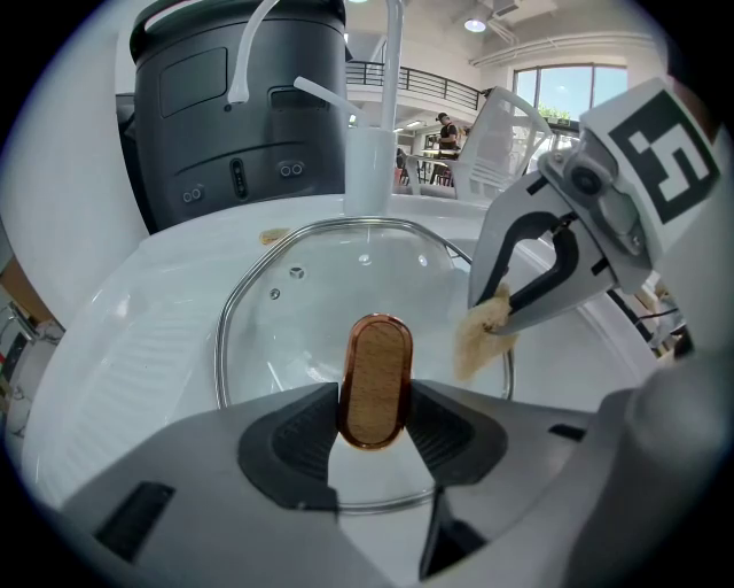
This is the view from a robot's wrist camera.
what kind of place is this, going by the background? It looks like a bright indoor workspace with large windows and a railed upper level.
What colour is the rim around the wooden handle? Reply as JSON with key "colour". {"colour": "copper"}
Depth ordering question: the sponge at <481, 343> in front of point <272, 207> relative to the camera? Yes
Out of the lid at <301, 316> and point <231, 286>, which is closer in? Point <231, 286>
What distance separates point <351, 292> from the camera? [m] Roughly 0.229 metres
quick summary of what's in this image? A fisheye view of a gripper holding a glass pot lid by its wooden handle over a white sink, while a second gripper holds a tan sponge-like piece against the lid.
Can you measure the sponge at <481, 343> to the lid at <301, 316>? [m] Roughly 0.223 metres
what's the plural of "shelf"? Shelves
